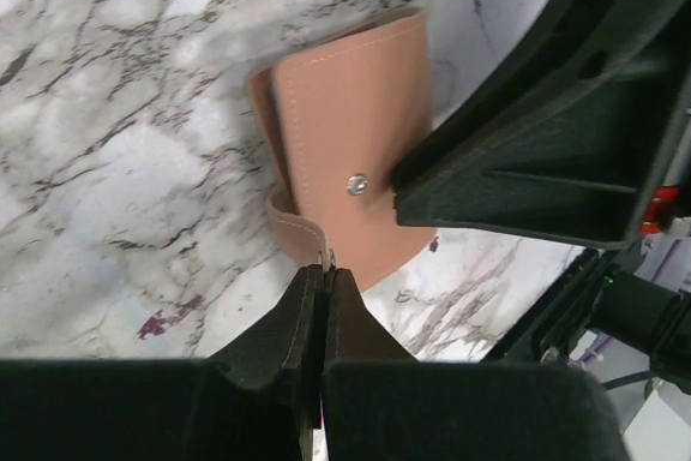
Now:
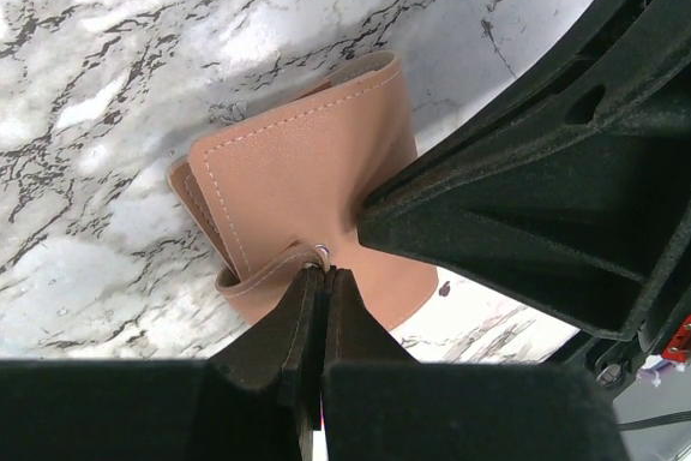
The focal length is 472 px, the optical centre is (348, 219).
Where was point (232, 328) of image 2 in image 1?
[267, 254]
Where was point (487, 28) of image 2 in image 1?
[477, 6]
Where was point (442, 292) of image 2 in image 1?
[431, 247]
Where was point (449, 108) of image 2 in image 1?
[448, 69]
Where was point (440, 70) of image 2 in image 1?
[445, 34]
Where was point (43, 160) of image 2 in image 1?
[148, 44]
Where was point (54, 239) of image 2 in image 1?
[140, 126]
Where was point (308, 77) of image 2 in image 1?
[356, 17]
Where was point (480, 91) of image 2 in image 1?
[469, 59]
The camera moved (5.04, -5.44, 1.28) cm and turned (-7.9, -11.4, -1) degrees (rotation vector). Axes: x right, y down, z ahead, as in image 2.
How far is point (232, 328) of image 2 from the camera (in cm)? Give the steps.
Same point in image 1: (267, 254)
Lens distortion: small
Without the rotation = (267, 254) rotated by (7.9, 11.4, 1) degrees = (362, 188)
Parallax in y = 188 − 328 = -140 px
Pixels from centre = 188 − 219 = -31 px
Depth = (focal length × move down − pixels from centre × move ahead) / parallax = (472 × (-5.44) − (-31) × 1.28) / (-140) = (-2567.68 − (-39.68)) / (-140) = -2528 / (-140) = 18.1 cm
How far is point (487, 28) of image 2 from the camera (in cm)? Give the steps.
Same point in image 1: (477, 6)
Lens distortion: small
Without the rotation = (477, 6) rotated by (7.9, 11.4, 1) degrees = (606, -98)
Parallax in y = -98 − 28 = -126 px
Pixels from centre = -98 − 219 = -317 px
Depth = (focal length × move down − pixels from centre × move ahead) / parallax = (472 × (-5.44) − (-317) × 1.28) / (-126) = (-2567.68 − (-405.76)) / (-126) = -2161.92 / (-126) = 17.2 cm
